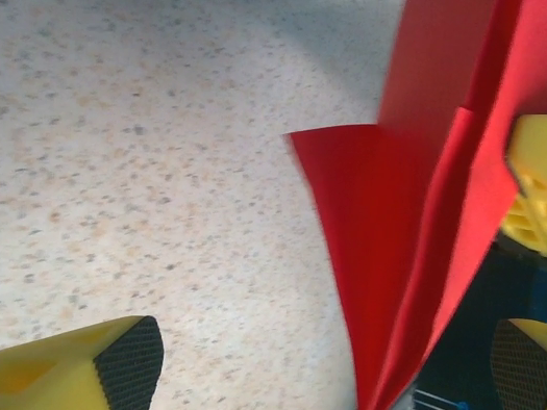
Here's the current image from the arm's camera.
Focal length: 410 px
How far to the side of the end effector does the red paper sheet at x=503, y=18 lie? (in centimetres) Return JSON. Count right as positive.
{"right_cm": 4.6}
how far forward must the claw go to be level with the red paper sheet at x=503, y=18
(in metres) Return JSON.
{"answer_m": 0.049}
